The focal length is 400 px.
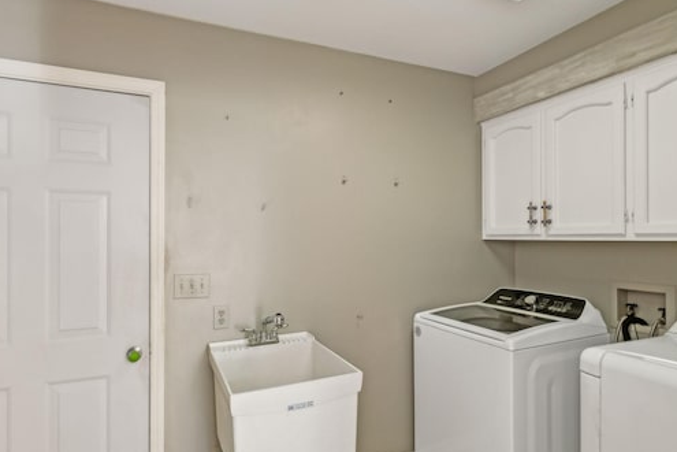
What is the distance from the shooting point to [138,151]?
5.65ft

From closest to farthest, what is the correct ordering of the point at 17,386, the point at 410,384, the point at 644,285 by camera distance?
the point at 17,386
the point at 644,285
the point at 410,384

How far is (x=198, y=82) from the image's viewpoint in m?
1.85

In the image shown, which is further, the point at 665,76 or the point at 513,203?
the point at 513,203

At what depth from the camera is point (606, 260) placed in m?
2.08

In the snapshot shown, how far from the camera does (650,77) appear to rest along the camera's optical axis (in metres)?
1.68

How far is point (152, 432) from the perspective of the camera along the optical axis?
167 centimetres

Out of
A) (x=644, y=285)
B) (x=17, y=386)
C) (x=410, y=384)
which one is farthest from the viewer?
(x=410, y=384)

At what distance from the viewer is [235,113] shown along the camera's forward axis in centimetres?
192

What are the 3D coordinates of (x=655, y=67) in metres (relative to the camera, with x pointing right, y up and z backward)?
(1.25, 0.62, -1.67)

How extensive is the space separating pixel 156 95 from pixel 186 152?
0.89ft

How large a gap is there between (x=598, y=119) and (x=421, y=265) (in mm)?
1089

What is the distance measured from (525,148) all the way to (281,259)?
144cm

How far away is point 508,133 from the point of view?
2336 millimetres

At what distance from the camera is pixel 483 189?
250 centimetres

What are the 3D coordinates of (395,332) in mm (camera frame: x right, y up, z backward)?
(326, -611, -2254)

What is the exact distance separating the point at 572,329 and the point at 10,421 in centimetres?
238

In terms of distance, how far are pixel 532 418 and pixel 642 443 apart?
17.9 inches

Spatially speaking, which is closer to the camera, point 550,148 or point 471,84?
point 550,148

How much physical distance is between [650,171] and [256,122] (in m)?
1.71

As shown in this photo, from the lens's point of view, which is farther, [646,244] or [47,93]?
[646,244]

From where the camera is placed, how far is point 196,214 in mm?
1812

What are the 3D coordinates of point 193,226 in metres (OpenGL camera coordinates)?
(-0.67, -0.01, -1.80)
